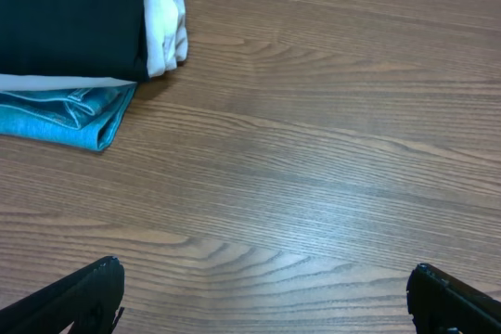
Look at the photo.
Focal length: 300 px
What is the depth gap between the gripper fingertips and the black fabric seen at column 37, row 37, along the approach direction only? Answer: 21.5cm
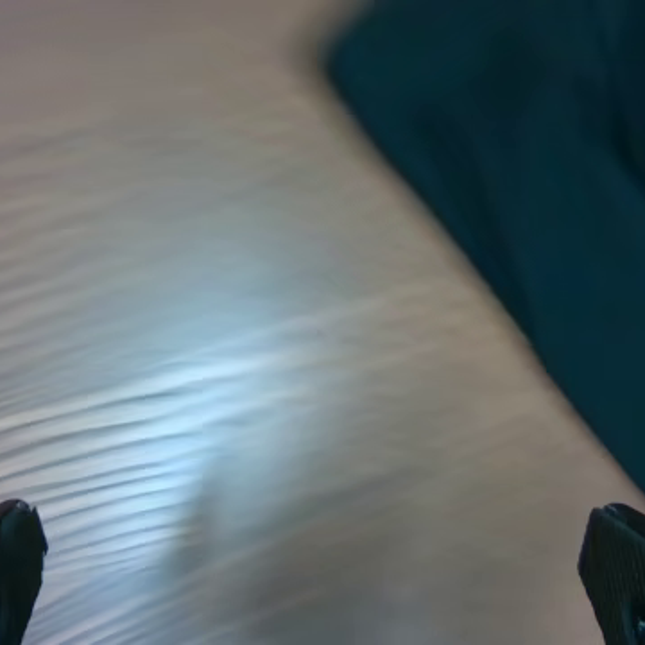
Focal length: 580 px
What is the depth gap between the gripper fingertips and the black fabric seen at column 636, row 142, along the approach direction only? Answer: 20.6cm
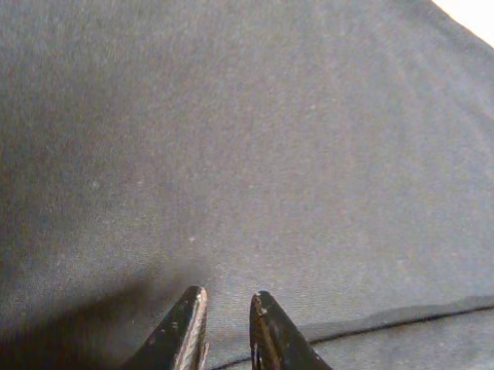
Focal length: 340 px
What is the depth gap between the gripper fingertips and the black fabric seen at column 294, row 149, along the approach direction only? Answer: 7.2cm
